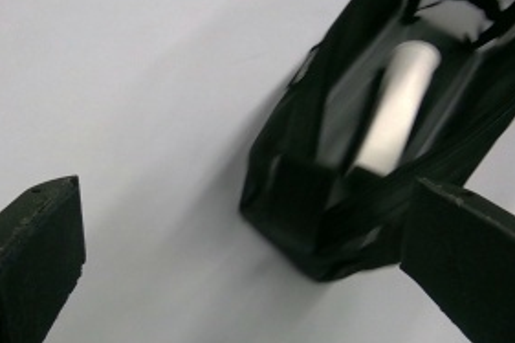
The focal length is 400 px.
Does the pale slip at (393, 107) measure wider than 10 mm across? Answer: Yes.
